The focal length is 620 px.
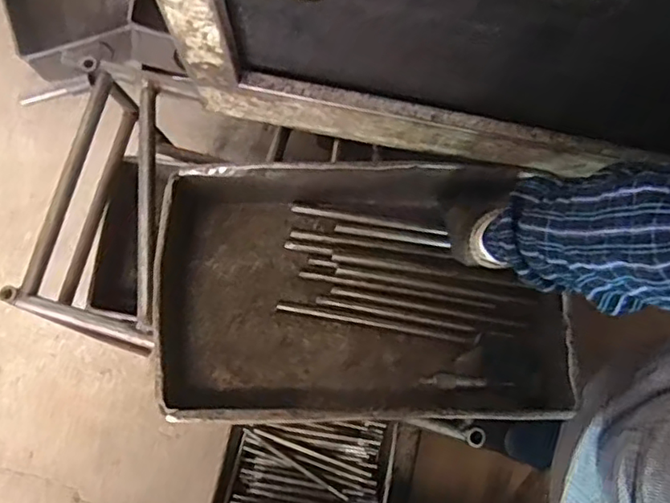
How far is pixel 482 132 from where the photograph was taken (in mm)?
661

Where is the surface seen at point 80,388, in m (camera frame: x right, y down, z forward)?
(-0.578, 0.311, 1.405)

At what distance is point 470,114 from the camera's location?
2.159 ft

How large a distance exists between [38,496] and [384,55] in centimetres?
125.8

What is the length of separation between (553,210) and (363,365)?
0.368 m

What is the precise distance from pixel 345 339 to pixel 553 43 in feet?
1.381

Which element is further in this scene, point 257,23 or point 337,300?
point 337,300

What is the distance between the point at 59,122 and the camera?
1619 millimetres

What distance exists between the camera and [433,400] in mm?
765

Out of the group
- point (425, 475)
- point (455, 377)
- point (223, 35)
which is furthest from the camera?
point (425, 475)

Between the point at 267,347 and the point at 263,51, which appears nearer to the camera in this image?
the point at 263,51

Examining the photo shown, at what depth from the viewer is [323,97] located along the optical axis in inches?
26.12

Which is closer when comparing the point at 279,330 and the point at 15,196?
the point at 279,330

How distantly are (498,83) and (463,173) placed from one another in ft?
0.413

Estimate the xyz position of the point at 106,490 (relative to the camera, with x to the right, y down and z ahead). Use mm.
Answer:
(-503, 526, 1361)

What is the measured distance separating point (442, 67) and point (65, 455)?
1222 millimetres

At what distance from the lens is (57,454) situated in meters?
1.376

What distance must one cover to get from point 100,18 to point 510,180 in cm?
141.5

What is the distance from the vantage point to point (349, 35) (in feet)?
1.888

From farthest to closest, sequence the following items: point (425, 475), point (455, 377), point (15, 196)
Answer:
point (15, 196)
point (425, 475)
point (455, 377)

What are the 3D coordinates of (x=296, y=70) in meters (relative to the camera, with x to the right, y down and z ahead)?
(-0.042, -0.195, 0.666)

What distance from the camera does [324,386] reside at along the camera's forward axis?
76.9cm

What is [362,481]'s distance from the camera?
1254 millimetres
